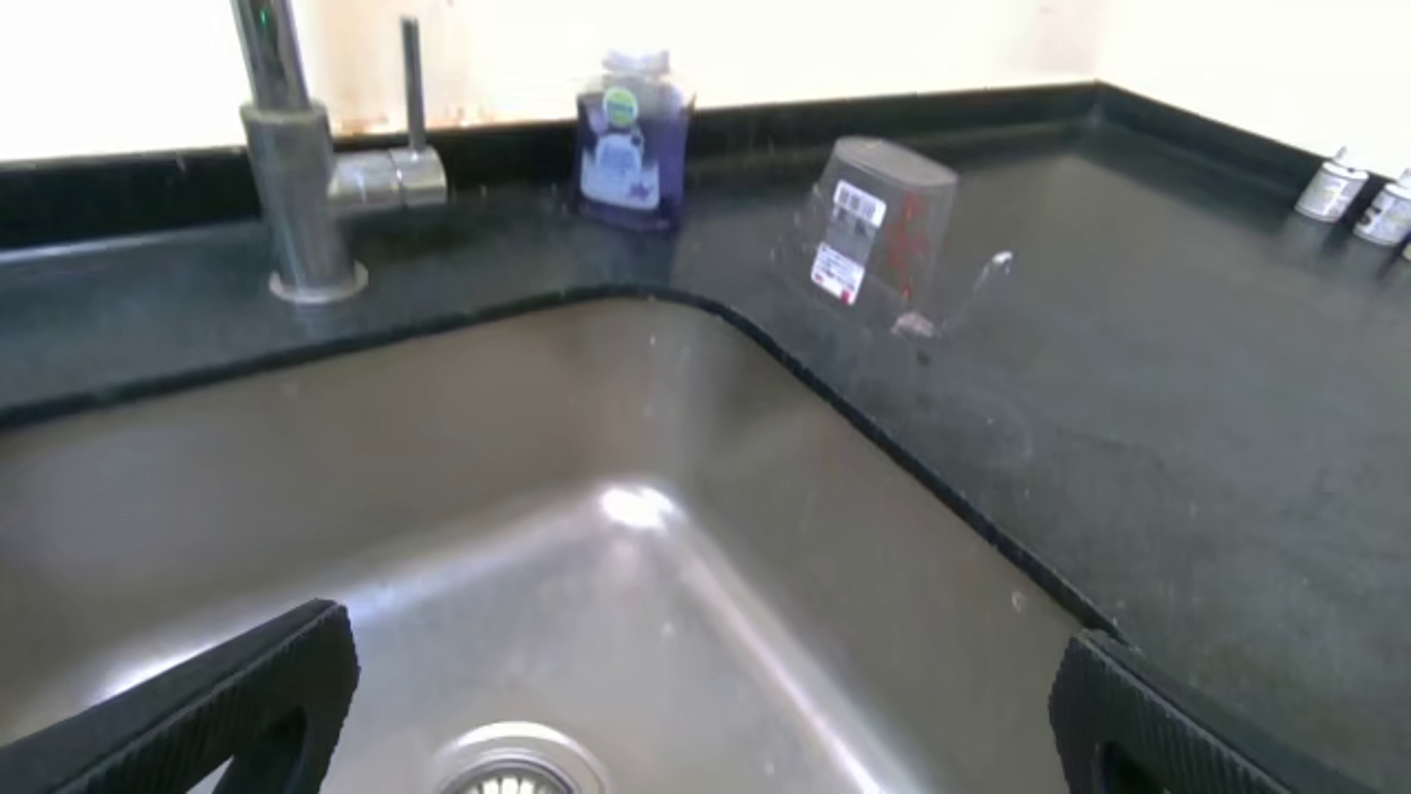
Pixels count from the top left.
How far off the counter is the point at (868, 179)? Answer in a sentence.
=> Relative to the counter, the height of the point at (868, 179) is 0.072 m.
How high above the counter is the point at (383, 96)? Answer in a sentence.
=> Measured up from the counter, the point at (383, 96) is at 0.062 m.
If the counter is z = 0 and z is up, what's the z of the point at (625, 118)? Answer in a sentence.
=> Measured up from the counter, the point at (625, 118) is at 0.065 m.
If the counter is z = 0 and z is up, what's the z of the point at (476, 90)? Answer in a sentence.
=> Measured up from the counter, the point at (476, 90) is at 0.062 m.
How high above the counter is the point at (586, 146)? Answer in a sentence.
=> The point at (586, 146) is 0.040 m above the counter.
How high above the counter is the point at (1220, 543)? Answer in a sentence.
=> Measured up from the counter, the point at (1220, 543) is at 0.000 m.
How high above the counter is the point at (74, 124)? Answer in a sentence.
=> Measured up from the counter, the point at (74, 124) is at 0.060 m.
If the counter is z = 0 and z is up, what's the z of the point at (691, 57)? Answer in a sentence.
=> Relative to the counter, the height of the point at (691, 57) is 0.078 m.
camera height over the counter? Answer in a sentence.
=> The camera is 0.226 m above the counter.
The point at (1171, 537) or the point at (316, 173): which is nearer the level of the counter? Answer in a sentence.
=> The one that's lower is the point at (1171, 537).
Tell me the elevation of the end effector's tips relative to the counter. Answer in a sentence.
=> To bring its tips level with the counter, the hand must descend 0.138 m.
